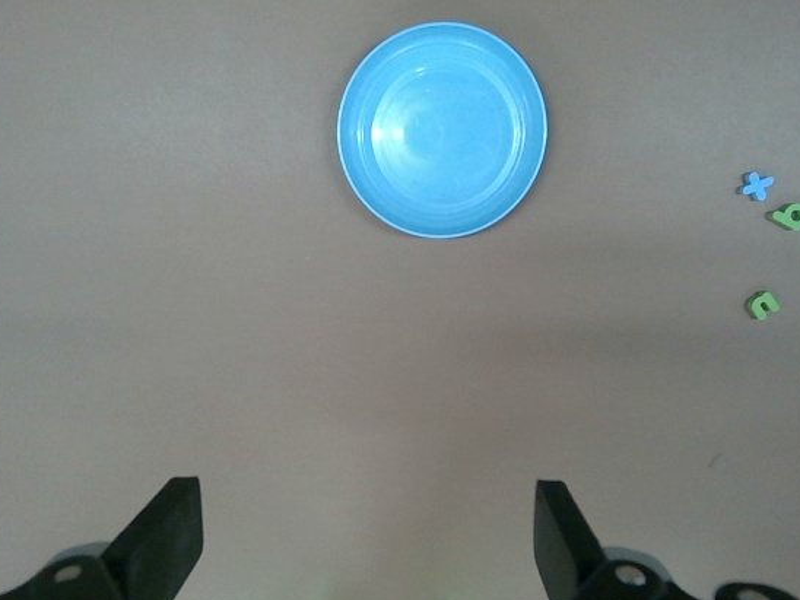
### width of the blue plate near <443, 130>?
20.0 centimeters.

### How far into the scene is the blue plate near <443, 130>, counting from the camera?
55.6 centimeters.

